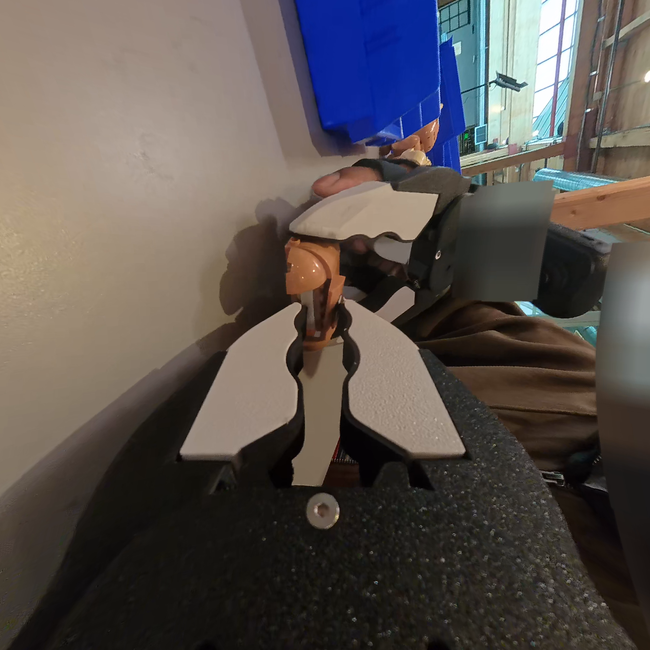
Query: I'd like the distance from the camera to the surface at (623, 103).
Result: It's 374.9 cm away.
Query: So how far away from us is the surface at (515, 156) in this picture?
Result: About 456.7 cm from the camera.
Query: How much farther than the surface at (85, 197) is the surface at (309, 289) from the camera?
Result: Around 4.4 cm, I think.
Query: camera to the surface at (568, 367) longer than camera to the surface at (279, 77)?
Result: yes
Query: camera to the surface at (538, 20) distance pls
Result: I'd say 431.3 cm.
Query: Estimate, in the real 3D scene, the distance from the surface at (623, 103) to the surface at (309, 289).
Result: Close to 625.6 cm.
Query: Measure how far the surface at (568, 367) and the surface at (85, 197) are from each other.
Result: My estimate is 41.1 cm.
